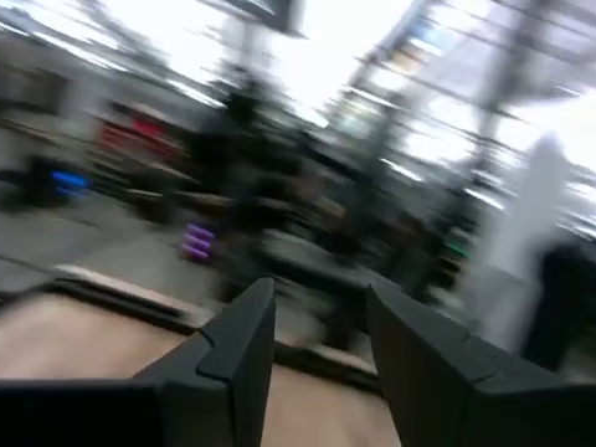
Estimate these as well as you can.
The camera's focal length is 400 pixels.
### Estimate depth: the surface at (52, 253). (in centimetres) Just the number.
270.2

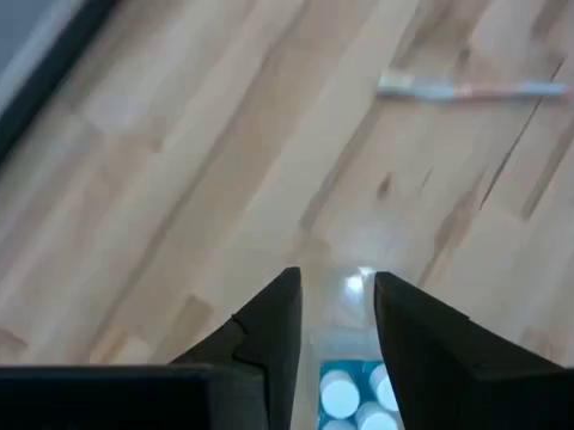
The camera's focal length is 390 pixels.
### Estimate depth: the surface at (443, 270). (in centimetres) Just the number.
33.0

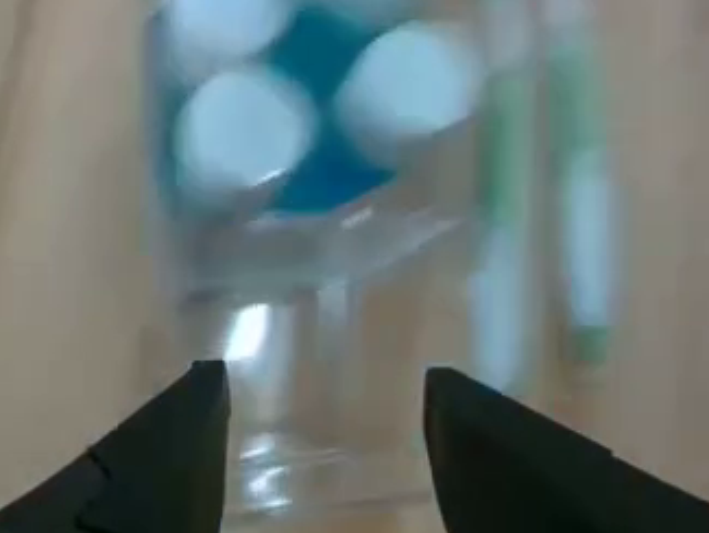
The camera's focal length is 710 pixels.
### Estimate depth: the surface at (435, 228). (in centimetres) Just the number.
23.9

